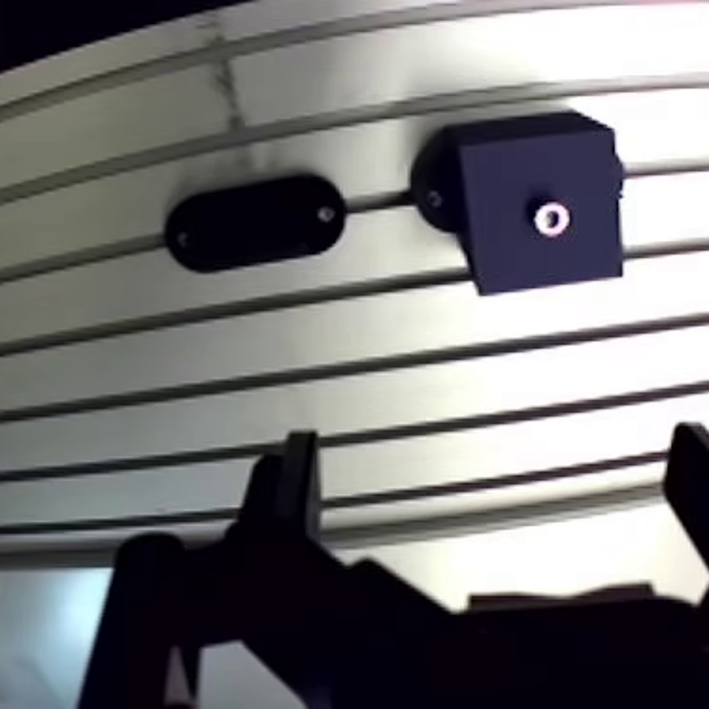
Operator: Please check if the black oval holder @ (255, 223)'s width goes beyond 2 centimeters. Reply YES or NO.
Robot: YES
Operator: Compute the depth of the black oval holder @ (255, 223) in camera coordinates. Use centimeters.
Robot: Approx. 38.9 centimeters
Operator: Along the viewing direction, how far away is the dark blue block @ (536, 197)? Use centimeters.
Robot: Approx. 32.4 centimeters
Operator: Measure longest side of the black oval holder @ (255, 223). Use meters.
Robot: Approx. 0.107 meters
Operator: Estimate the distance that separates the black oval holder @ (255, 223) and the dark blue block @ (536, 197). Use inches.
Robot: Approx. 6.1 inches
